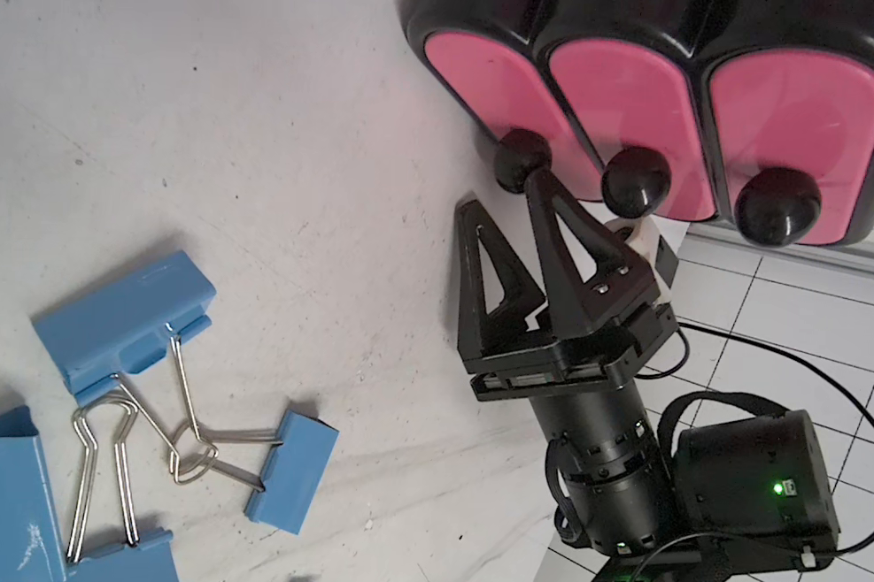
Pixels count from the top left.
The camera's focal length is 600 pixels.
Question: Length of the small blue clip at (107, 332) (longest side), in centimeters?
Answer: 5.2

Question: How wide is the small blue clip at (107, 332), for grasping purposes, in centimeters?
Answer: 2.8

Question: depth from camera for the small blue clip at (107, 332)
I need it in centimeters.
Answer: 18.5

